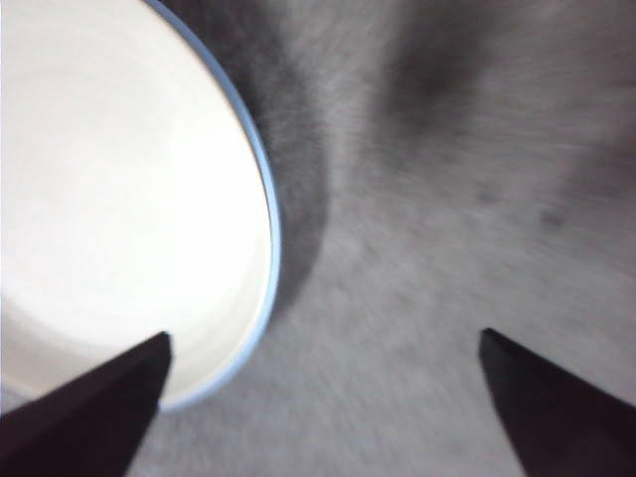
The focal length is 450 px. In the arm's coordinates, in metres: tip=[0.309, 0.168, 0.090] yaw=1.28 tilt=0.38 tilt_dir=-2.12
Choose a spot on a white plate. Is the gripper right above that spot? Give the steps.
White plate: at (110, 209)
Spot straight below the gripper: (386, 267)
Error right in the picture ≈ -0.126 m
Error up in the picture ≈ 0.017 m
Picture right, in the arm's axes = (cos(yaw), sin(yaw)) = (cos(1.28), sin(1.28)) = (0.287, 0.958)
Picture up, in the arm's axes = (-sin(yaw), cos(yaw)) = (-0.958, 0.287)
Move = error right × picture right + error up × picture up = -0.126 × (0.287, 0.958) + 0.017 × (-0.958, 0.287) = (-0.052, -0.116) m
Target = tip + move = (0.309, 0.168) + (-0.052, -0.116) = (0.257, 0.052) m
Distance to move = √((-0.052)² + (-0.116)²) = 0.127 m
Lined up (within 0.02 m)? 0.127 ≥ 0.02, so no
